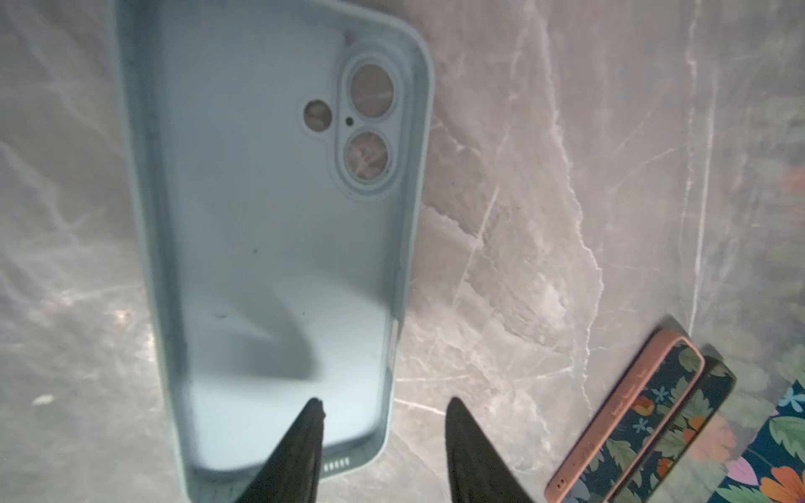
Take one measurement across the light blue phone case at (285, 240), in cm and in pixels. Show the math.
Actual size ≈ 8.2 cm
Edges: (146, 254), (415, 227)
Size in pixels = √((415 − 146)² + (254 − 227)²) = 270 px
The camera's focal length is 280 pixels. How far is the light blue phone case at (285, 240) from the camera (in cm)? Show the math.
Distance from the camera = focal length × actual size ÷ size in pixels = 280 × 8.2 ÷ 270 = 8.5 cm
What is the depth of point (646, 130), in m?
0.136
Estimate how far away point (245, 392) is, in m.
0.100
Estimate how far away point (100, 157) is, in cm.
6.8
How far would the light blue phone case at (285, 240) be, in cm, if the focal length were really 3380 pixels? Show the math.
Distance from the camera = focal length × actual size ÷ size in pixels = 3380 × 8.2 ÷ 270 = 102.7 cm
